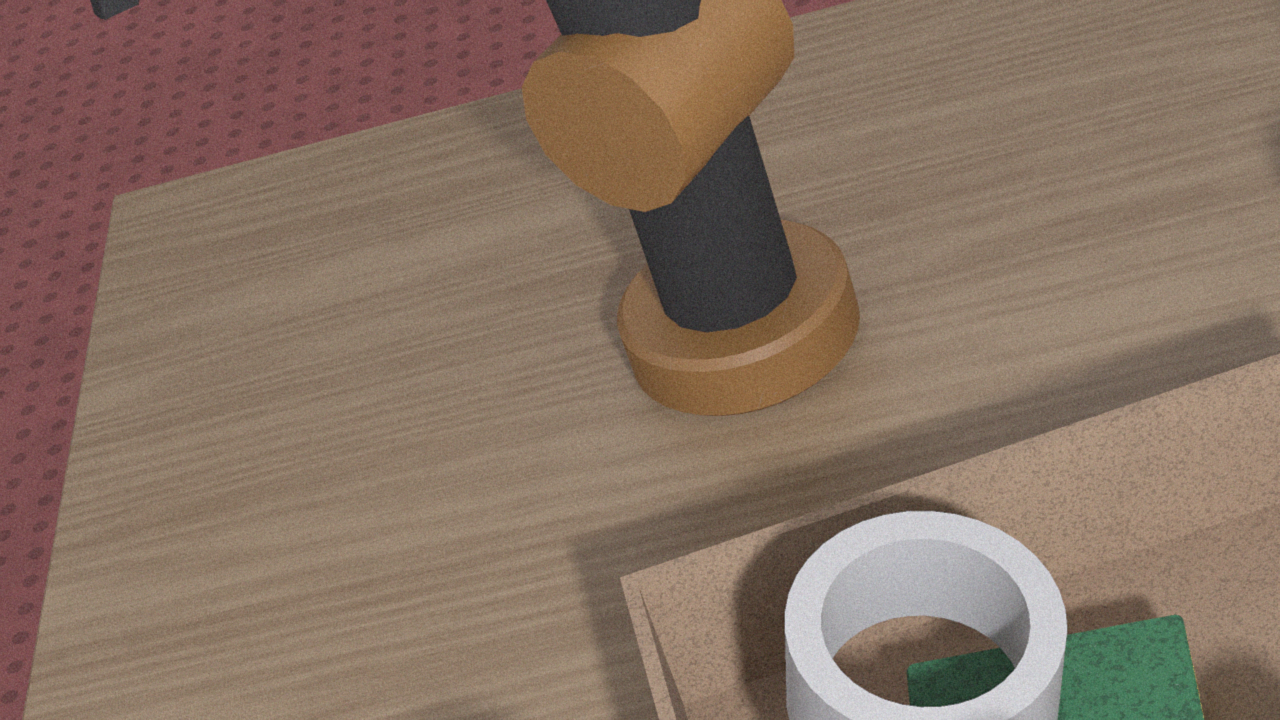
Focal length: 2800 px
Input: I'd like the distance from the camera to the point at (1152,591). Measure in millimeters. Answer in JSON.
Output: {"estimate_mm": 1140}
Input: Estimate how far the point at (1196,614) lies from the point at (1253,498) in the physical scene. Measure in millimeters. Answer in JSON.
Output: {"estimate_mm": 62}
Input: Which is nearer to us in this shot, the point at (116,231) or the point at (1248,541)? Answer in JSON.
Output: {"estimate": "point at (1248,541)"}
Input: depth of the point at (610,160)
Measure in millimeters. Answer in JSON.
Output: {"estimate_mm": 1234}
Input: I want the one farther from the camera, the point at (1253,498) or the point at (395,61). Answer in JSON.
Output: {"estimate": "point at (395,61)"}
